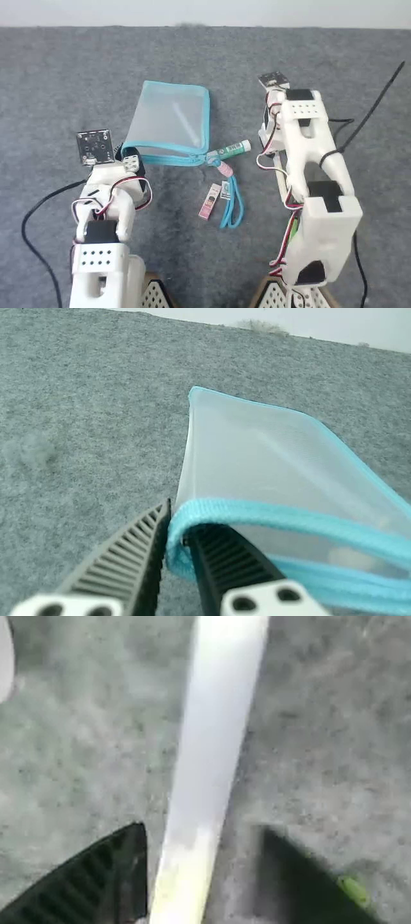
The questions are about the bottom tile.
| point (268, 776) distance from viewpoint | 14.1 cm |
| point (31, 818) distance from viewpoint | 14.7 cm |
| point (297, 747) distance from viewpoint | 13.7 cm |
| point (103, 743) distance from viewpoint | 13.7 cm |
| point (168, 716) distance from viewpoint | 13.4 cm |
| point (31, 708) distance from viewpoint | 13.4 cm |
